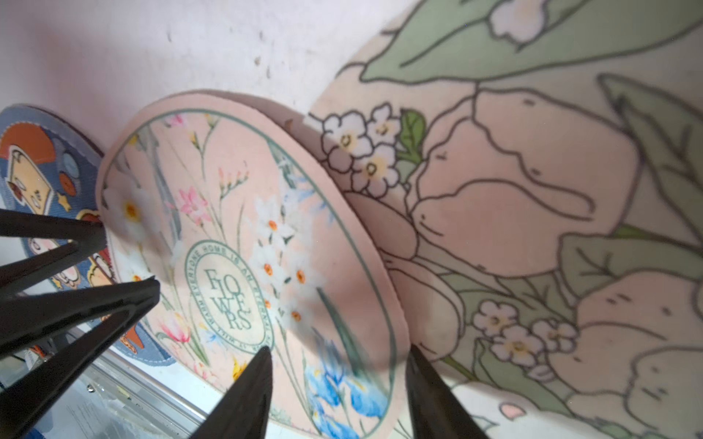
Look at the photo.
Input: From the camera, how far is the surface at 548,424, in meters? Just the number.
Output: 0.088
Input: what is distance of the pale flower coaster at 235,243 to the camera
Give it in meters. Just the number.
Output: 0.111
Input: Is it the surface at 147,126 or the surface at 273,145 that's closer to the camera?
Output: surface at 273,145
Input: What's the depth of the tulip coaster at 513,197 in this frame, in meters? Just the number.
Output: 0.068
